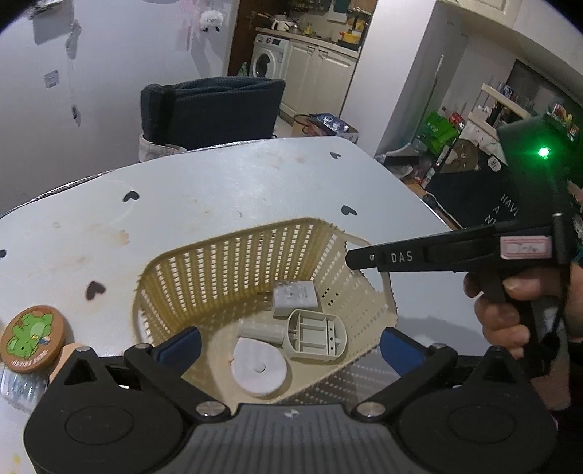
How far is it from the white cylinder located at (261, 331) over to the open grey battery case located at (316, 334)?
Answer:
5.9 centimetres
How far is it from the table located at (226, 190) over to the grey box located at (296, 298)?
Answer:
23.0 centimetres
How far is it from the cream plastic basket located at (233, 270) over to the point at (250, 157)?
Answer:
31.2 centimetres
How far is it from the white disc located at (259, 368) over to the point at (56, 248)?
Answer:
32.7 centimetres
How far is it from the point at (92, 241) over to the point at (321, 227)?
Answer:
30.4 centimetres
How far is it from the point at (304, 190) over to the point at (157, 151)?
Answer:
38.5 centimetres
